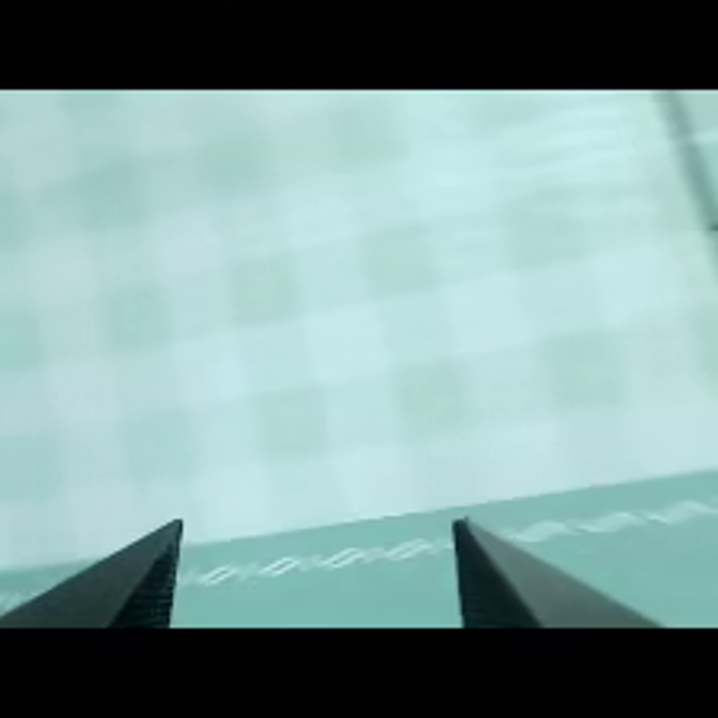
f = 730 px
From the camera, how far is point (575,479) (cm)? 39.4 cm from the camera.
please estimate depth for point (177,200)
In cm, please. Around 45.3 cm.
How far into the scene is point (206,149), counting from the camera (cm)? Maybe 45.4 cm.
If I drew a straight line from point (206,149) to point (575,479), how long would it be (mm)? The distance is about 292 mm.
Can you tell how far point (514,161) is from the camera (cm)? The depth is 41.9 cm.
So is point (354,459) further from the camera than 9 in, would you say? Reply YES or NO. YES.
